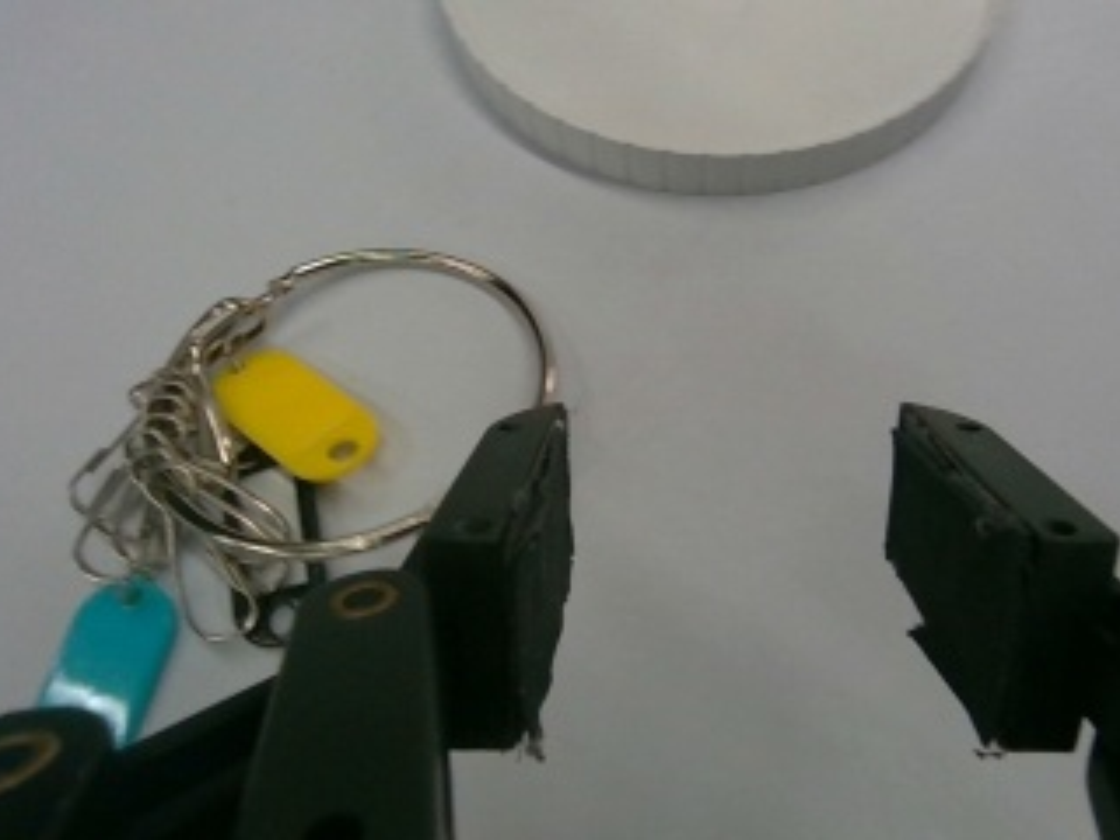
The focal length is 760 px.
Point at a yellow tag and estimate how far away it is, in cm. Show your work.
Pixel: (285, 407)
Endpoints: (266, 453), (323, 378)
Apparent span = √((323 - 266)² + (453 - 378)²) = 94 px
Physical span ≈ 2.2 cm
Distance = focal length · physical span / apparent span = 760 · 2.2 / 94 = 17.8 cm
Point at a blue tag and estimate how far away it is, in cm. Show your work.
Pixel: (124, 624)
Endpoints: (67, 633), (160, 674)
Apparent span = √((160 - 67)² + (674 - 633)²) = 102 px
Physical span ≈ 2.2 cm
Distance = focal length · physical span / apparent span = 760 · 2.2 / 102 = 16.4 cm
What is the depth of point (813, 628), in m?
0.168
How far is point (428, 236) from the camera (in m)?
0.204
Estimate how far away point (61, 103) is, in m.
0.221
